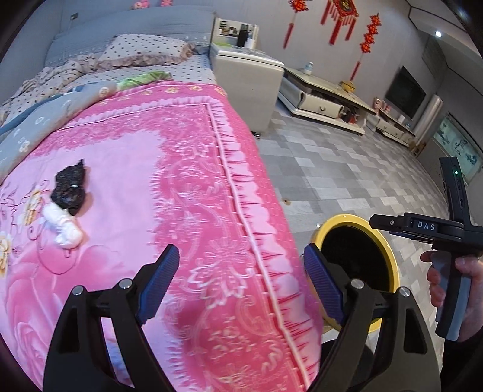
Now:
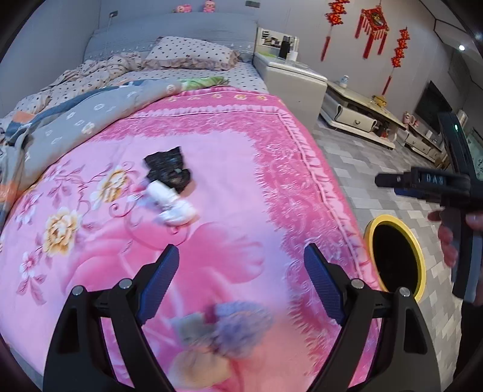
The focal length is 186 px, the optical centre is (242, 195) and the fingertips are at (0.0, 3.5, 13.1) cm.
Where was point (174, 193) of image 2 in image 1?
[65, 214]
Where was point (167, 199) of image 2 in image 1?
[57, 222]
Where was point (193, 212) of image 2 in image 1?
[79, 234]
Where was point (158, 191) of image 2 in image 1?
[50, 213]
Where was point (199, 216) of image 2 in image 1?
[88, 237]
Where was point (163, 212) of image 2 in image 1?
[58, 235]
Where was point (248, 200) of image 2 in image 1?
[136, 216]
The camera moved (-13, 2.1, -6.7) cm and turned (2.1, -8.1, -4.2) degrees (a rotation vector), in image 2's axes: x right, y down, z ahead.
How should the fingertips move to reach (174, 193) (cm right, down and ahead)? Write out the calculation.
In image 1: (65, 214)
Lens distortion: too large to triangulate
Depth by eye ≈ 28.6 cm
Right of the camera ≈ -10.9 cm
Down from the camera ≈ -0.4 cm
Offset = (right, down, depth) − fingertips = (-10.9, -0.4, 28.6) − (0.0, 3.5, 13.1) = (-10.9, -3.9, 15.5) cm
Would closing now pinch that exact spot? no
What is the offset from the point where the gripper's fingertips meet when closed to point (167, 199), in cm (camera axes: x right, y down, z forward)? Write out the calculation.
In image 1: (57, 222)
Lens distortion: too large to triangulate
Depth by eye ≈ 26.6 cm
Right of the camera ≈ -11.4 cm
Down from the camera ≈ 0.5 cm
Offset = (right, down, depth) − fingertips = (-11.4, 0.5, 26.6) − (0.0, 3.5, 13.1) = (-11.4, -3.0, 13.5) cm
Would closing now pinch that exact spot? no
